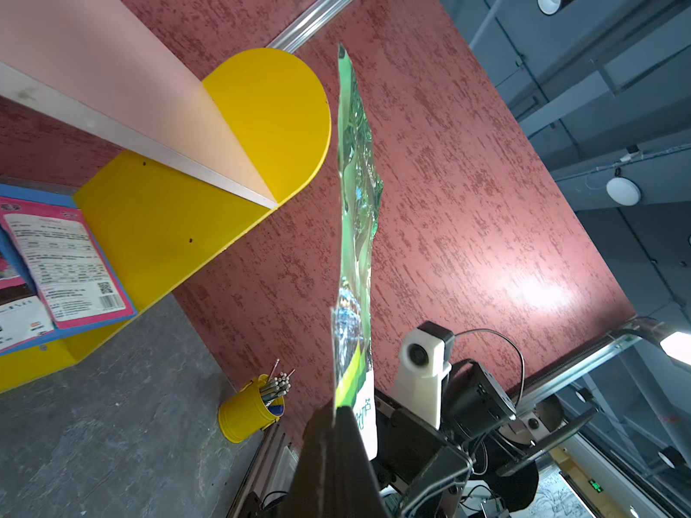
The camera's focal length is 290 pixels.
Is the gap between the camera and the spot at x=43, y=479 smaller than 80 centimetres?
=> yes
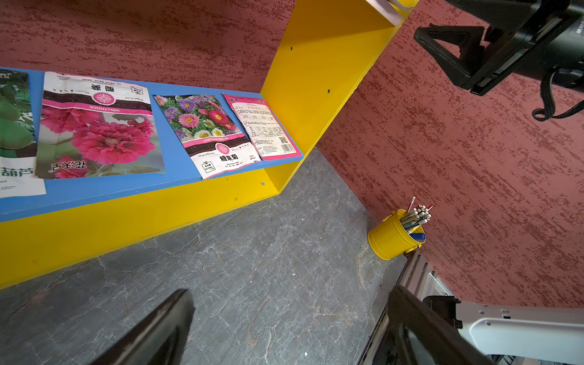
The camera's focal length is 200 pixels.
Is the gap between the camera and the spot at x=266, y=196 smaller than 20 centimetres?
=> no
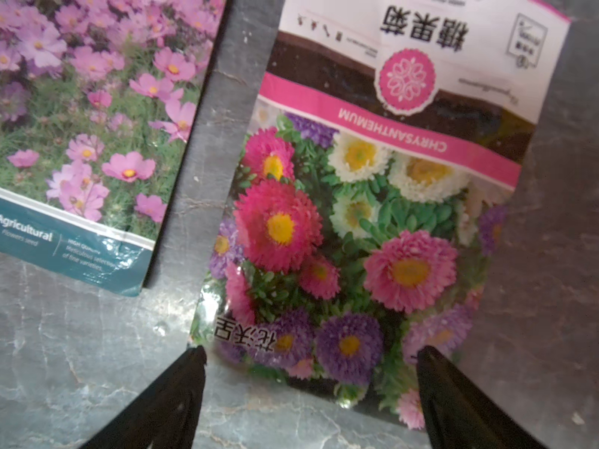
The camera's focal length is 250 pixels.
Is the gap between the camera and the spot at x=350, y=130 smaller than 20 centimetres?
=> yes
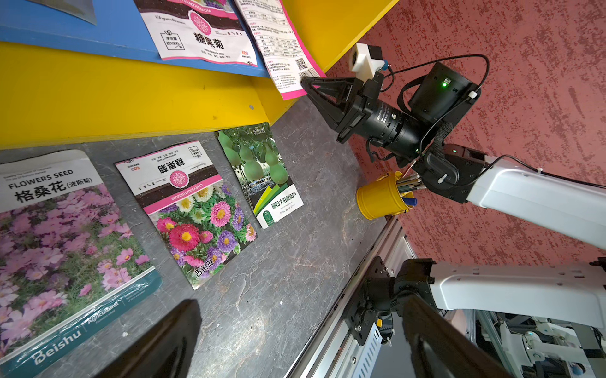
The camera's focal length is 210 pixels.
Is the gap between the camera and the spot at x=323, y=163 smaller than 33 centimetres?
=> no
